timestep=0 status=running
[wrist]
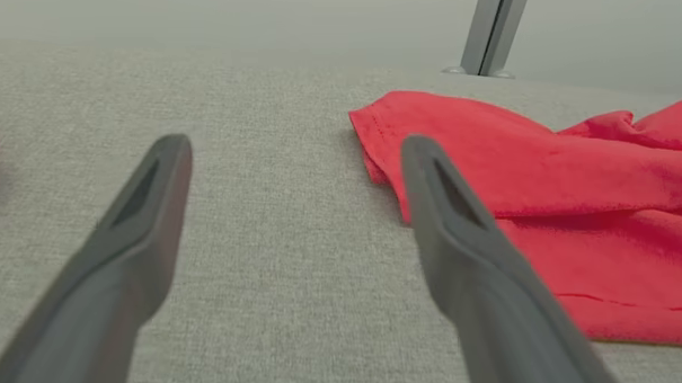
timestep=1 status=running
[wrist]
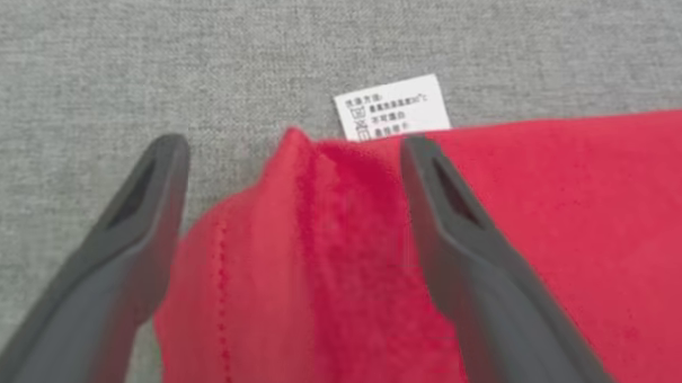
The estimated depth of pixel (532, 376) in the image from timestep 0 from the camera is 6.6 cm.
